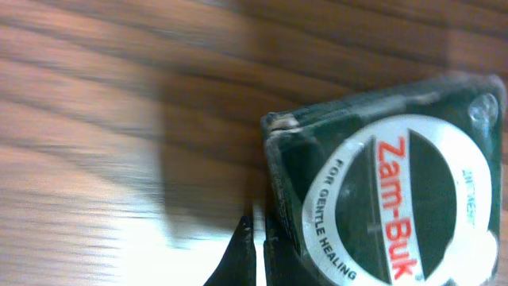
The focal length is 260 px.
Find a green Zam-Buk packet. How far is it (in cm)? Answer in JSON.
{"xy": [383, 156], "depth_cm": 7.2}
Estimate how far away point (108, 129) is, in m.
0.09
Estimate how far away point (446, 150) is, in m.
0.07
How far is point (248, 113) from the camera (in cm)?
8.9
